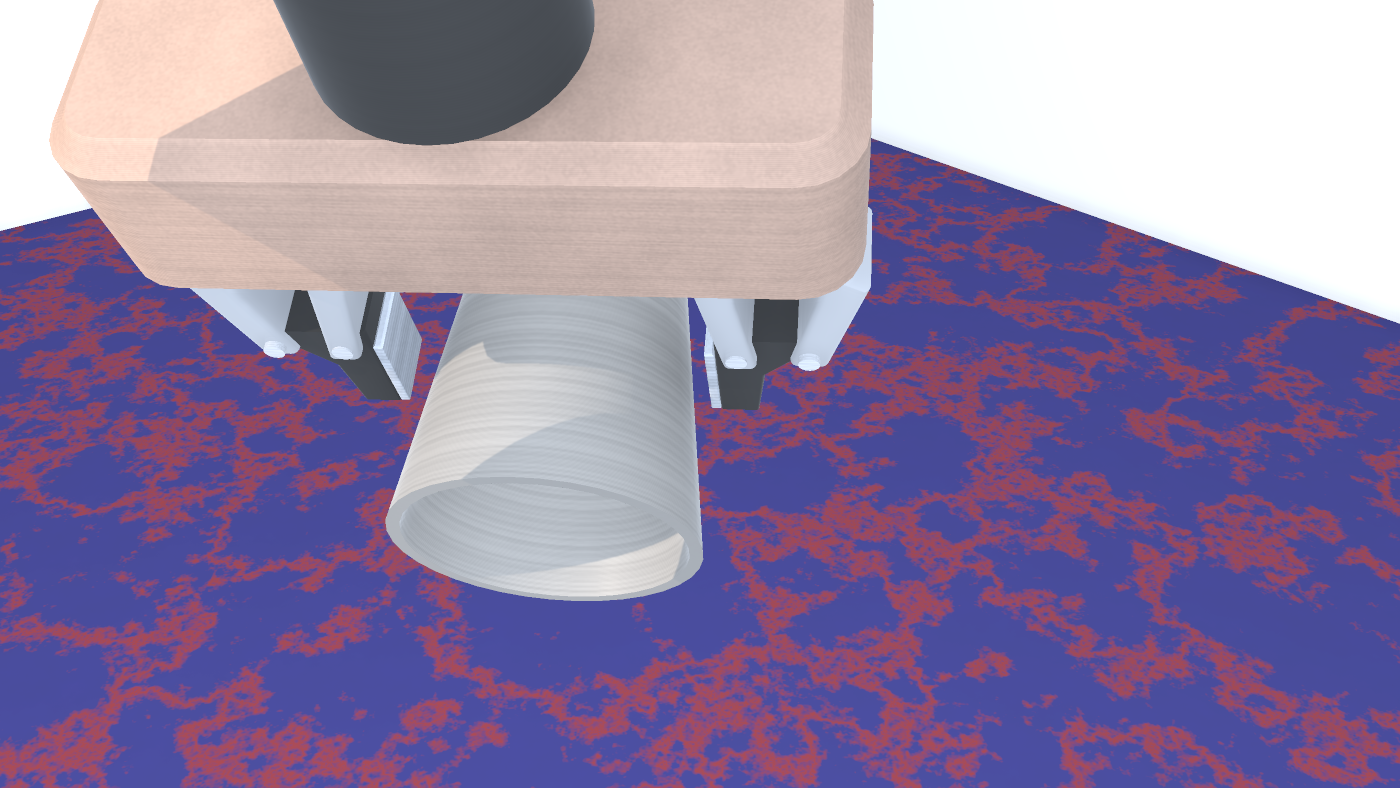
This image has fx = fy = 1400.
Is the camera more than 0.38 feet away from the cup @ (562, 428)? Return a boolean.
True
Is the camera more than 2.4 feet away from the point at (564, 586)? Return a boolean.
False
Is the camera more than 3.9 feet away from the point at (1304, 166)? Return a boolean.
True
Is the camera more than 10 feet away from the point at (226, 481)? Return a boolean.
False
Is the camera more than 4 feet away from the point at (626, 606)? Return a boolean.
True
